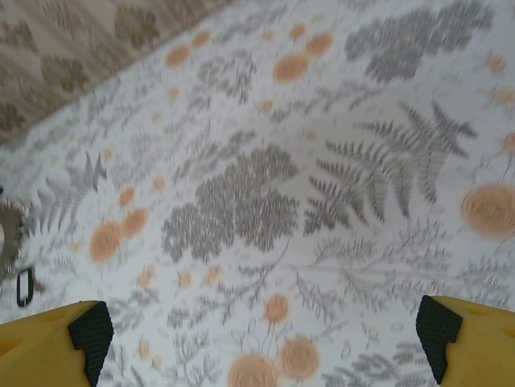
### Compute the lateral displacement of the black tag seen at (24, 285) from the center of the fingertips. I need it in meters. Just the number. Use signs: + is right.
-0.279

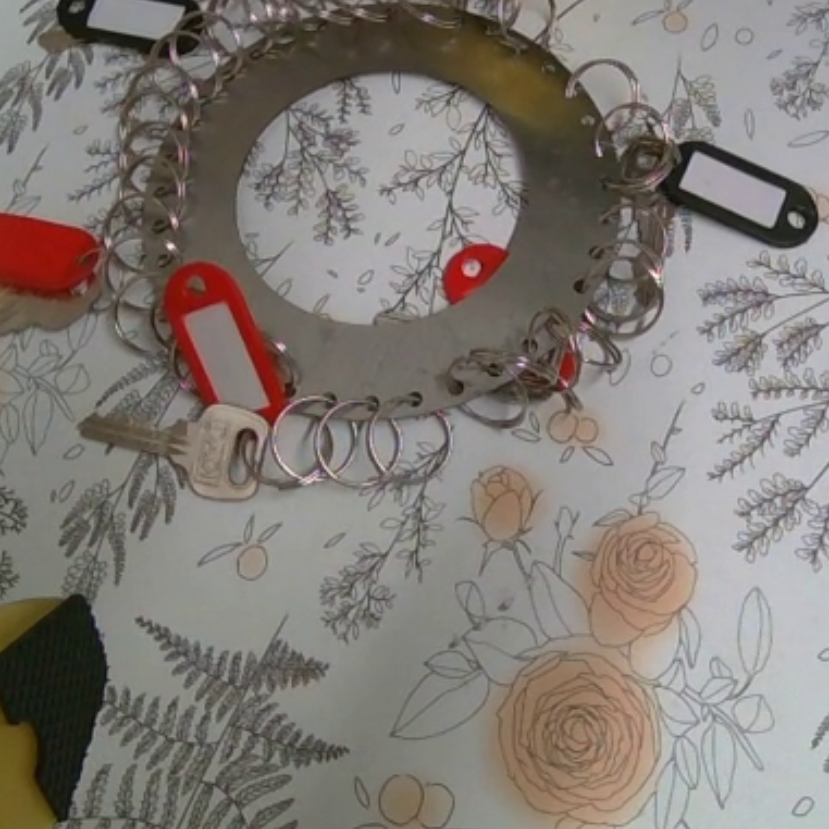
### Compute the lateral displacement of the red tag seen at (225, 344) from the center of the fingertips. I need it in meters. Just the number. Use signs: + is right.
-0.075

